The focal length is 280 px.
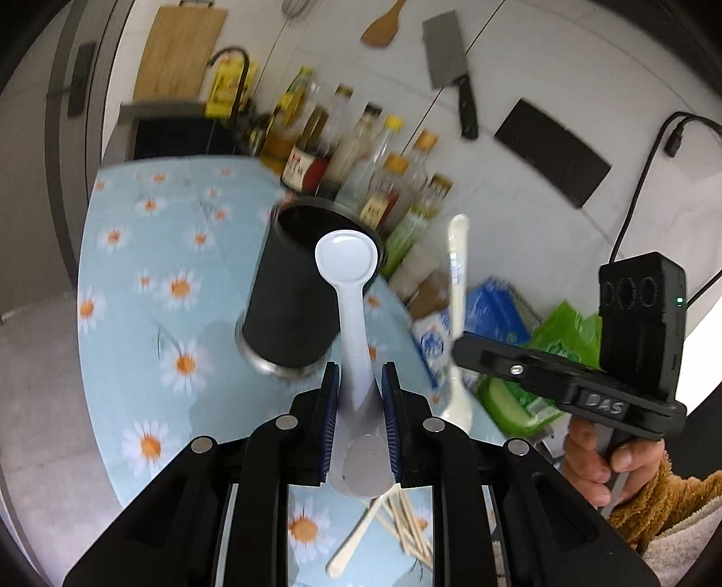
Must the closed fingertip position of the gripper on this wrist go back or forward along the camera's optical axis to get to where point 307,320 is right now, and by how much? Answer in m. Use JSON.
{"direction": "forward", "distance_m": 0.100}

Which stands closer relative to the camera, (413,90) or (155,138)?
(413,90)

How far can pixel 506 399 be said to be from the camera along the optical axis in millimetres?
372

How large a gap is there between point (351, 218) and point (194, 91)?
956 mm

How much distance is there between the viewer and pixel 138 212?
0.33 meters

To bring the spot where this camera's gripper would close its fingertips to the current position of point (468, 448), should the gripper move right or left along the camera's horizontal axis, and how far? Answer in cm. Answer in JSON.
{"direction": "right", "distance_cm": 3.0}

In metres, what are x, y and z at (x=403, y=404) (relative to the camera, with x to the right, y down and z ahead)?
(0.014, 0.035, 0.090)

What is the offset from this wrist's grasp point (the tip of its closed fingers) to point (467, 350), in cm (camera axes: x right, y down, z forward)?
(6.0, -0.7, 1.9)

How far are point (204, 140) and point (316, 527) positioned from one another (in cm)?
111.6

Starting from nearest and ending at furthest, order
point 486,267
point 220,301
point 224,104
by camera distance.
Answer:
point 220,301 → point 486,267 → point 224,104

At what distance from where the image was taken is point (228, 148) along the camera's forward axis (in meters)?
0.68

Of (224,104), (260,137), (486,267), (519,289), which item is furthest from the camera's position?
(224,104)

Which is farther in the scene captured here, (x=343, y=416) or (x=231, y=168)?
(x=231, y=168)

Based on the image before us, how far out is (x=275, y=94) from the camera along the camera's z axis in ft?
2.32

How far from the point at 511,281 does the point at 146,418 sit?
502 millimetres

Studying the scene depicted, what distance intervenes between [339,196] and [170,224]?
314 mm

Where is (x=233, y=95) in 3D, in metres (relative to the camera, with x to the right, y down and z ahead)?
(-0.454, -0.725, 0.697)

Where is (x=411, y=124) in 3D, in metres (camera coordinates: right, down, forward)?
(0.091, -0.330, 0.437)

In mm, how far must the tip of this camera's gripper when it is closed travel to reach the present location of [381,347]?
260

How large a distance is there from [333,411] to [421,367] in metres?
0.32

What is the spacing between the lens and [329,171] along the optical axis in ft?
1.70

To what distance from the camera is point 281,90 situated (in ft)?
2.24

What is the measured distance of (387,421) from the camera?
9.3 cm

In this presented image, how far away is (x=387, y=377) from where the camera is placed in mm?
109

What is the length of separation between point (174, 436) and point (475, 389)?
0.42 metres

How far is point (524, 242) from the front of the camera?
363 mm

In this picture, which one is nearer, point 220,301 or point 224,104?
point 220,301
